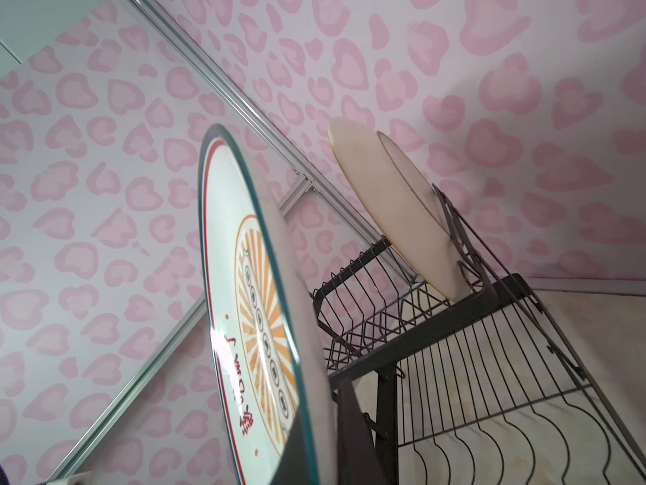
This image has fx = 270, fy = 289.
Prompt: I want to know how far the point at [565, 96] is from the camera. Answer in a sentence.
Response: From the viewpoint of this photo, the point at [565, 96] is 27.8 cm away.

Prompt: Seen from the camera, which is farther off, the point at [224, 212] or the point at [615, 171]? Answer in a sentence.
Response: In terms of distance to the camera, between the point at [224, 212] and the point at [615, 171] the larger belongs to the point at [615, 171].

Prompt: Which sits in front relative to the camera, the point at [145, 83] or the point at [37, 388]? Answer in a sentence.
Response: For the point at [145, 83] versus the point at [37, 388], closer to the camera is the point at [37, 388].

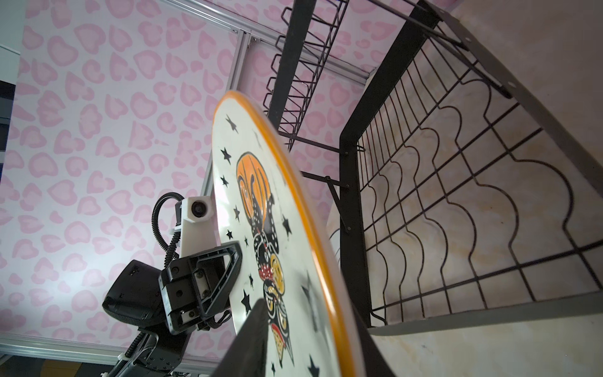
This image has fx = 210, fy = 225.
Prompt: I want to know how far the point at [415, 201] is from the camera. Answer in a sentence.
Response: From the viewpoint of this photo, the point at [415, 201] is 29.5 cm away.

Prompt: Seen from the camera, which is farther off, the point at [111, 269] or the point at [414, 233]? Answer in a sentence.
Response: In terms of distance to the camera, between the point at [111, 269] and the point at [414, 233] the larger belongs to the point at [111, 269].

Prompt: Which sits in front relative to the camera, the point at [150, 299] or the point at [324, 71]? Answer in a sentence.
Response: For the point at [150, 299] versus the point at [324, 71], closer to the camera is the point at [150, 299].

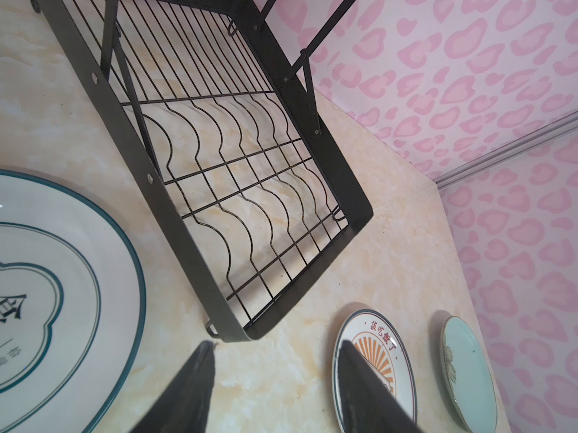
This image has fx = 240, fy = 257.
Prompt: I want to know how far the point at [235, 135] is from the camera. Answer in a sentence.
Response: From the viewpoint of this photo, the point at [235, 135] is 32.2 cm away.

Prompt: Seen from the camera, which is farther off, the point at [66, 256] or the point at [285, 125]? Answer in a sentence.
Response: In terms of distance to the camera, between the point at [66, 256] and the point at [285, 125] the larger belongs to the point at [285, 125].

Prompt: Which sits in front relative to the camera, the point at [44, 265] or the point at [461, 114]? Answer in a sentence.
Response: For the point at [44, 265] versus the point at [461, 114], closer to the camera is the point at [44, 265].

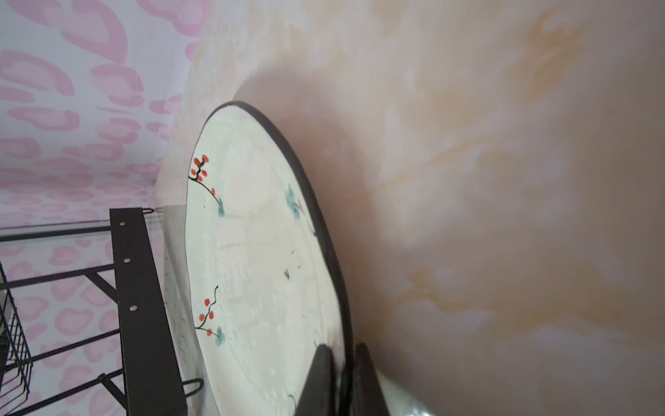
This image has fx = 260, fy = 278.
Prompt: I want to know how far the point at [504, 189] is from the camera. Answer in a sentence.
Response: From the viewpoint of this photo, the point at [504, 189] is 6.4 cm away.

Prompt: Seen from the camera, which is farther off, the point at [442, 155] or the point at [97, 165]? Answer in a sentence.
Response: In terms of distance to the camera, between the point at [442, 155] and the point at [97, 165] the larger belongs to the point at [97, 165].

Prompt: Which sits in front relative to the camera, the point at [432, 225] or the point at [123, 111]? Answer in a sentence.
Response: For the point at [432, 225] versus the point at [123, 111], closer to the camera is the point at [432, 225].

